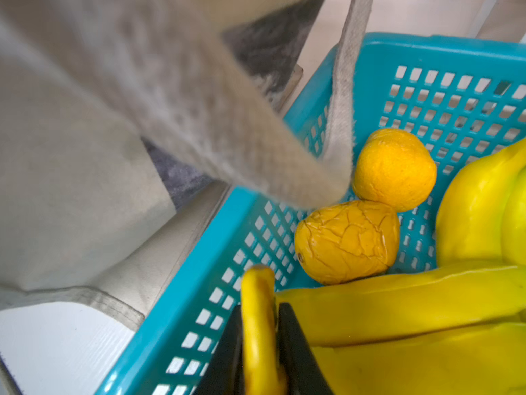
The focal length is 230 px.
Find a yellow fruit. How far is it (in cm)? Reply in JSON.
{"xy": [395, 176], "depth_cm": 16.8}
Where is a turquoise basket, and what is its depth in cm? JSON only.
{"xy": [467, 92], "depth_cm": 16.4}
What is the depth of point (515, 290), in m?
0.12
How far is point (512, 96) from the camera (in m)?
0.16
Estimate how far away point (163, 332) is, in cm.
9.5
